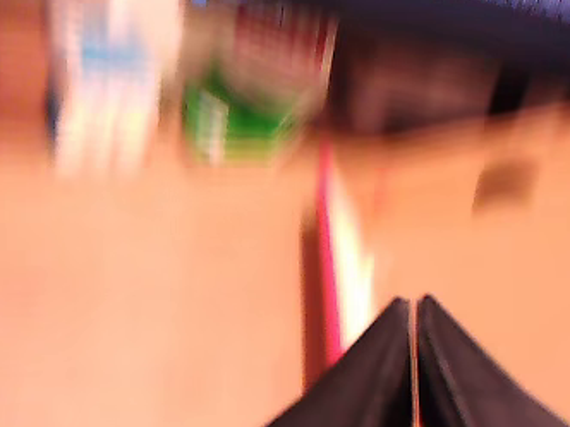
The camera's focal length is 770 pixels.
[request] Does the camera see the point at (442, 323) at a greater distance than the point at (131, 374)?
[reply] no
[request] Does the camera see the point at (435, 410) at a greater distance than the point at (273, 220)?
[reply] no
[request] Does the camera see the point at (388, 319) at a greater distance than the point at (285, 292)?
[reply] no
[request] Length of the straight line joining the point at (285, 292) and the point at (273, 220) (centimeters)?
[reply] 7cm
